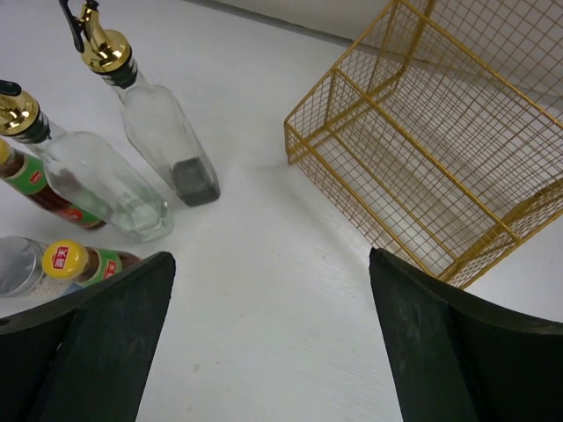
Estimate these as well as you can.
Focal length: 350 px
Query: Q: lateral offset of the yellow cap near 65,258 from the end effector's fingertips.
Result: 0.173m to the left.
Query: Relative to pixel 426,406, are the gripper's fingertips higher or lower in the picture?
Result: Higher.
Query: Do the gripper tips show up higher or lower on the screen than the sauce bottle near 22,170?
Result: Lower.
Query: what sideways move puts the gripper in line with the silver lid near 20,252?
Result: 0.244m to the left.
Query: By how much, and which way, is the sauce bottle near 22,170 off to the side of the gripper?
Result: 0.256m to the left.
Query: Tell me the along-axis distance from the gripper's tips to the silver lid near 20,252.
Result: Around 0.101m.
